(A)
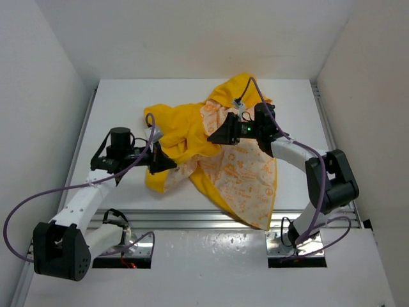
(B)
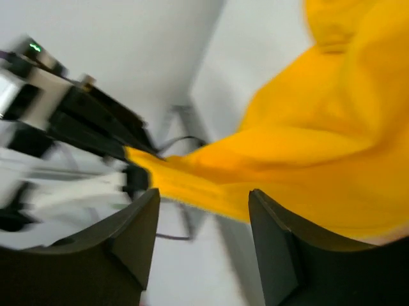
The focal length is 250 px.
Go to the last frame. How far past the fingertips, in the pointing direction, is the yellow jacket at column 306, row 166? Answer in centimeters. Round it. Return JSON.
{"result_cm": 7}
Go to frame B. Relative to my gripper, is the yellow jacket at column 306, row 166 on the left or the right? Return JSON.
{"result": "right"}
